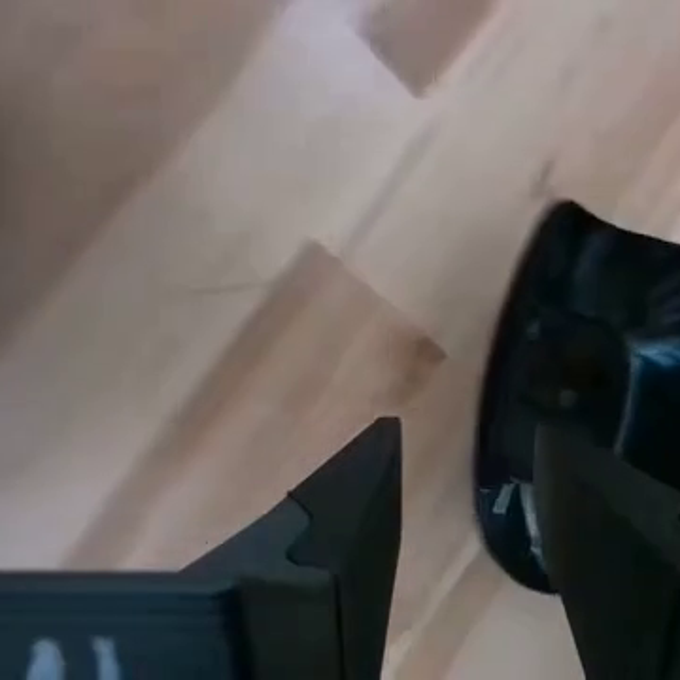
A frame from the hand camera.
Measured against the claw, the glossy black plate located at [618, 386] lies right.
